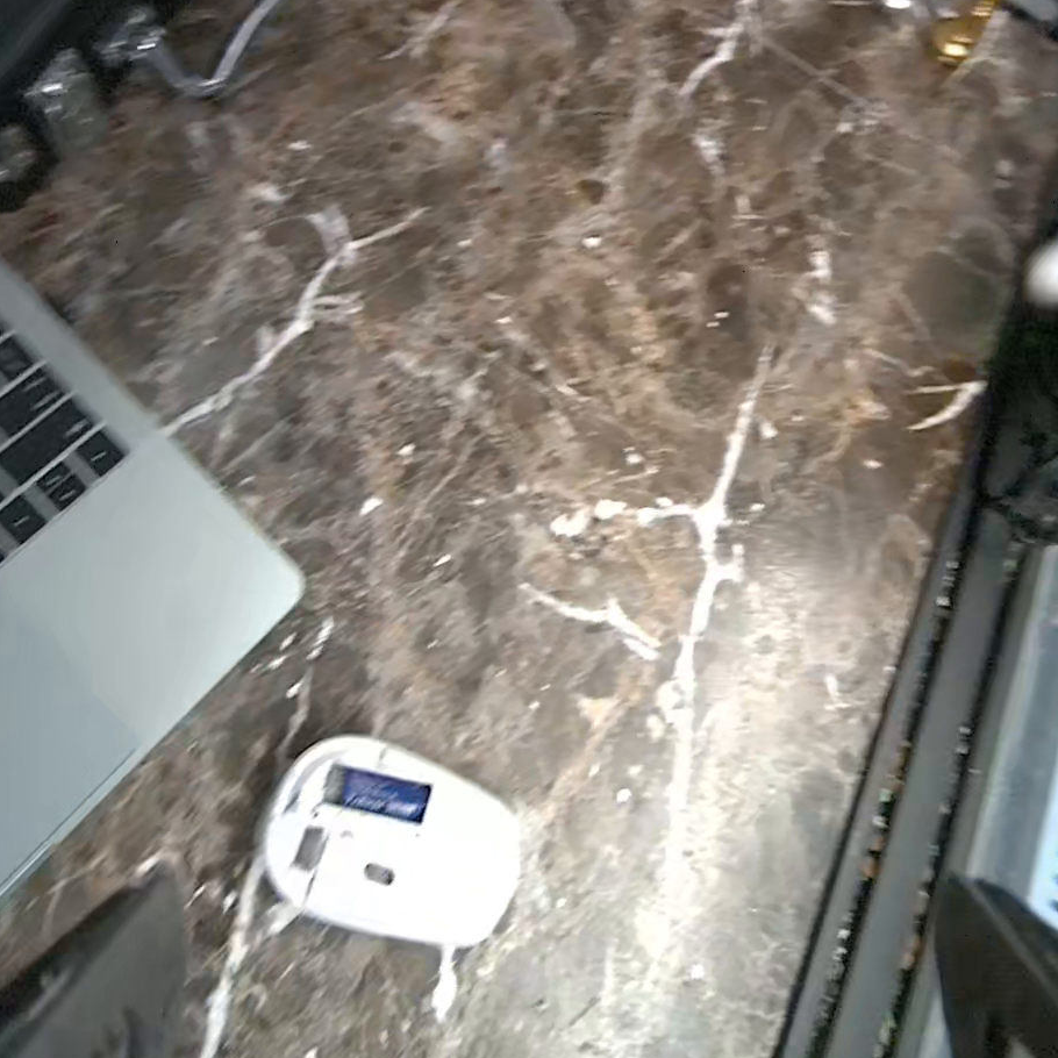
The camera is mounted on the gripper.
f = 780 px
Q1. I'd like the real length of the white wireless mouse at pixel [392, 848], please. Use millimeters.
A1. I'd put the white wireless mouse at pixel [392, 848] at 97 mm.

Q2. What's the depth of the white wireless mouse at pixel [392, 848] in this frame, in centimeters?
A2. 29.2 cm, roughly.

